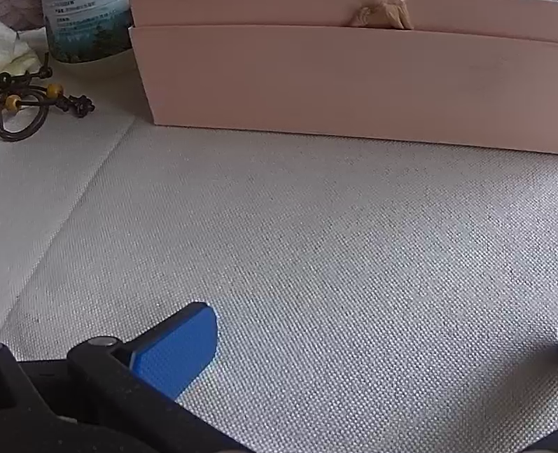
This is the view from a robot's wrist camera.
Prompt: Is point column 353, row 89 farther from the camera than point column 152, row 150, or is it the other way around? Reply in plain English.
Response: The farther one is point column 152, row 150.

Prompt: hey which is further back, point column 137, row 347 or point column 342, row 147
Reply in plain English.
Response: point column 342, row 147

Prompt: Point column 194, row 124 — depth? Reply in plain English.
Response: Looks like 0.235 m.

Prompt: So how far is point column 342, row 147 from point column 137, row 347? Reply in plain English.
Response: Just about 0.136 m.

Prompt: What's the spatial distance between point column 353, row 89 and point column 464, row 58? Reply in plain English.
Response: Around 0.046 m, point to point.

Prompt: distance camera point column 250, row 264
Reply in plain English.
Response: 0.179 m or so.

